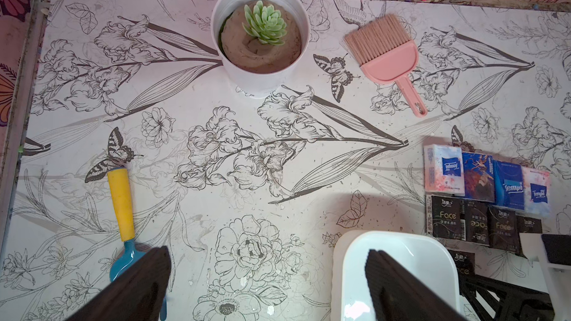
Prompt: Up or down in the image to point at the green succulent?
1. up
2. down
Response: 1

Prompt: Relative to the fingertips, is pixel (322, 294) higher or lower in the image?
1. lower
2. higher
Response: 1

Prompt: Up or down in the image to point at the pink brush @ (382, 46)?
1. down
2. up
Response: 2

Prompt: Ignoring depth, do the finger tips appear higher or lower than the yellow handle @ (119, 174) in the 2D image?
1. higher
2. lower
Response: 2

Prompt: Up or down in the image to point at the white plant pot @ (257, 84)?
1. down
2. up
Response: 2

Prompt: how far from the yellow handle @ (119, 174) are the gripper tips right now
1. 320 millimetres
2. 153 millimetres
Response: 1

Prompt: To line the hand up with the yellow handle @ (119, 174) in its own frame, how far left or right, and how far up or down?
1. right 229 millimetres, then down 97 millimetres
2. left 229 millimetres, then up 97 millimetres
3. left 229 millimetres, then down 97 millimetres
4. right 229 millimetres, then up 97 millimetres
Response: 3

